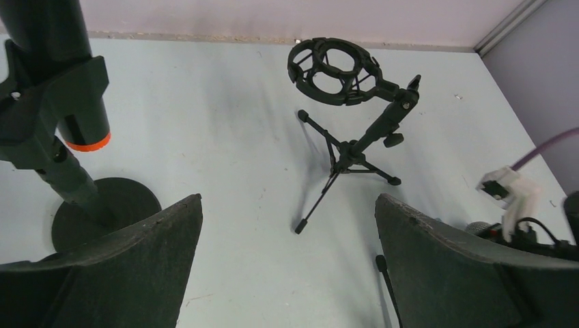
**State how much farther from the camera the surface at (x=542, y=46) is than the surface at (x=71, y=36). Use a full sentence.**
The surface at (x=542, y=46) is more remote from the camera than the surface at (x=71, y=36) by 49.7 centimetres.

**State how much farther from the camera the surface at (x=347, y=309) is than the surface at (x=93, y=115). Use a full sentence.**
The surface at (x=347, y=309) is more remote from the camera than the surface at (x=93, y=115) by 17.0 centimetres.

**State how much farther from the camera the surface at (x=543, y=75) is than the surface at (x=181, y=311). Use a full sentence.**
The surface at (x=543, y=75) is more remote from the camera than the surface at (x=181, y=311) by 33.6 centimetres.

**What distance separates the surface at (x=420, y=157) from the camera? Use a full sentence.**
The surface at (x=420, y=157) lies at roughly 52.3 centimetres from the camera.

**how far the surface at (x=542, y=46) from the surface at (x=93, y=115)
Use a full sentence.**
The surface at (x=542, y=46) and the surface at (x=93, y=115) are 86.7 centimetres apart.

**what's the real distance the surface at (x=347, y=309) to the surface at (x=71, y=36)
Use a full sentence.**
The surface at (x=71, y=36) lies at a distance from the surface at (x=347, y=309) of about 38.6 centimetres.

